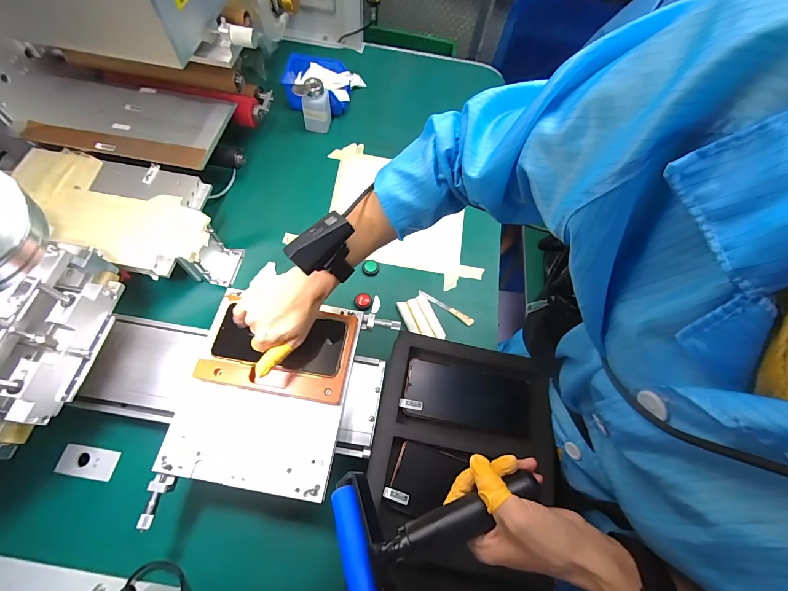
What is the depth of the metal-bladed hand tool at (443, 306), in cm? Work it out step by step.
Edge pixels: (418, 292), (473, 324)
True size across the line of sight: about 11.6 cm
Size in pixels = sqrt((473 - 418)^2 + (324 - 292)^2) = 64 px
Focal length: about 350 px
Depth = focal length * true size / size in pixels = 350 * 11.6 / 64 = 63.4 cm
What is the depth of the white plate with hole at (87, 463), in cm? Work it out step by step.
Edge pixels: (59, 457), (115, 468)
True size across the line of sight: about 8.2 cm
Size in pixels = sqrt((115 - 59)^2 + (468 - 457)^2) = 57 px
Depth = focal length * true size / size in pixels = 350 * 8.2 / 57 = 50.4 cm
